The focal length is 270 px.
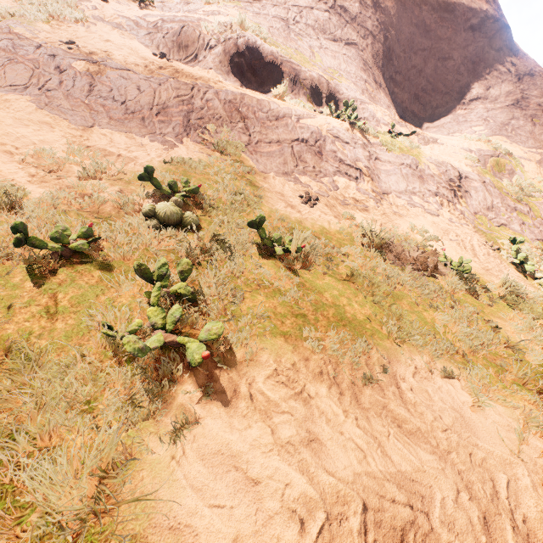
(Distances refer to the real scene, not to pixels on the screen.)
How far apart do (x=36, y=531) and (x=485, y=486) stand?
243 centimetres

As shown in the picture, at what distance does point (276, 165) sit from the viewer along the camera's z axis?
5.82 meters

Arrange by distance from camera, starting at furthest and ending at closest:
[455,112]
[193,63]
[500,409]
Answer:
[455,112] > [193,63] > [500,409]

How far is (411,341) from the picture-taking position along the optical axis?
2756 mm

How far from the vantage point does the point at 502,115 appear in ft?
42.1

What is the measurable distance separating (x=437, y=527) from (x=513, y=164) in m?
12.2

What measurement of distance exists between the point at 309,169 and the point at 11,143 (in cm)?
512

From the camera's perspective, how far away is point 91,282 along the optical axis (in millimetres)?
2299

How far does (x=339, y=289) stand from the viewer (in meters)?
3.34

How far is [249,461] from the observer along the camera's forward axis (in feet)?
4.90

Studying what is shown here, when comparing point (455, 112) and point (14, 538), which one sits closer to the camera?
point (14, 538)

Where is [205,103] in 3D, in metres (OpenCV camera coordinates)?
(-1.44, -3.70, 5.96)

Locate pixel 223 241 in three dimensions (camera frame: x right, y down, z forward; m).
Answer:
(-0.60, -0.38, 3.42)

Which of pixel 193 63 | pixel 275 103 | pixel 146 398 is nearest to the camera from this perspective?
pixel 146 398

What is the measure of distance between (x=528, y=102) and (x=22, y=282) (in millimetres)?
20199

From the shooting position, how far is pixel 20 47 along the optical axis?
5.51 metres

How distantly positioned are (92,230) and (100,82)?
4.94m

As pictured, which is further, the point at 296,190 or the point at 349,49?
the point at 349,49

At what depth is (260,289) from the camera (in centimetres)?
288

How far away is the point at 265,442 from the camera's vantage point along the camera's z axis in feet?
5.18

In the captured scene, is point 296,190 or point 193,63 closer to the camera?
point 296,190

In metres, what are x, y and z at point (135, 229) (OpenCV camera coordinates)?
(-1.56, -0.48, 3.12)

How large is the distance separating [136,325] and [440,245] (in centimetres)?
589
